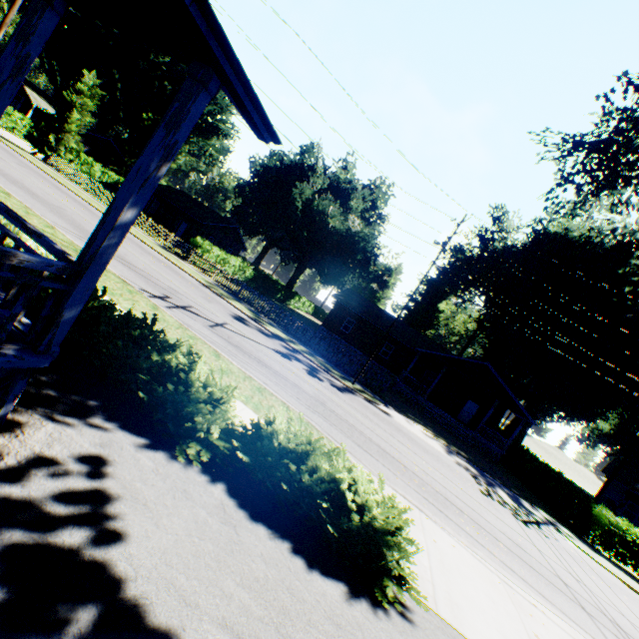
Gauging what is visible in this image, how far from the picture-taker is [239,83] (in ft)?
9.66

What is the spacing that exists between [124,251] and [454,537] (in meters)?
17.4

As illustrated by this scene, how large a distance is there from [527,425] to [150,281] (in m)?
55.5

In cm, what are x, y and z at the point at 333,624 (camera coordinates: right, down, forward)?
(17, 366, 383)

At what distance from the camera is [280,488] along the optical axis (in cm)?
531

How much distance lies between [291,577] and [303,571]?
258mm

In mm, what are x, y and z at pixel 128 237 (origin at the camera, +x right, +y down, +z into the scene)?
(-11931, -5140, 19938)

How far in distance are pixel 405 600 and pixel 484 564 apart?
4481mm

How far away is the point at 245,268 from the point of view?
3203cm

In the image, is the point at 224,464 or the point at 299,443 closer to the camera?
the point at 224,464

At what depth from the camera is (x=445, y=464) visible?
14938mm

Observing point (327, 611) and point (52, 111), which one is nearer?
point (327, 611)

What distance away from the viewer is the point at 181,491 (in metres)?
4.28

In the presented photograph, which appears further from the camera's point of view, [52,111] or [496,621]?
[52,111]

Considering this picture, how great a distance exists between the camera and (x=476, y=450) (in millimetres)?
26422

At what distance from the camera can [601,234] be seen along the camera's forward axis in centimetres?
4256

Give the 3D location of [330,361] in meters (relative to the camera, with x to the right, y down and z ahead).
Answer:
(0.83, 3.05, 23.00)

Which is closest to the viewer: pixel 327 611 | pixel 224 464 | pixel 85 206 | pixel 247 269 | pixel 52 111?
pixel 327 611

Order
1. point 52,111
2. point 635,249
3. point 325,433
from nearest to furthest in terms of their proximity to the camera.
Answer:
point 325,433, point 635,249, point 52,111

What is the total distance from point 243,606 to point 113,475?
210 centimetres

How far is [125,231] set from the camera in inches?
134

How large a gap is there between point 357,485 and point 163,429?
3.43 metres

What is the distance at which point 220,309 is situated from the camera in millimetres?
16641
